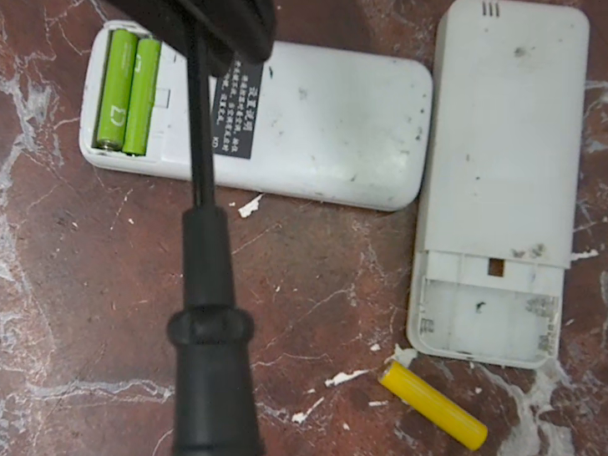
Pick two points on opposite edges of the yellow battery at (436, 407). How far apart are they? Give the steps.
True size: about 4.4 cm
Opposite edges: (386, 370), (483, 442)
Size in pixels = sqrt((483 - 386)^2 + (442 - 370)^2) = 121 px
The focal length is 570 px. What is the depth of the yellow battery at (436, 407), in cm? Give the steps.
Depth = focal length * true size / size in pixels = 570 * 4.4 / 121 = 20.7 cm
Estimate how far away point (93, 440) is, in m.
0.230
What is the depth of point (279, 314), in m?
0.229
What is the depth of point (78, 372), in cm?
23.2
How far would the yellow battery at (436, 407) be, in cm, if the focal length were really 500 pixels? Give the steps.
Depth = focal length * true size / size in pixels = 500 * 4.4 / 121 = 18.2 cm
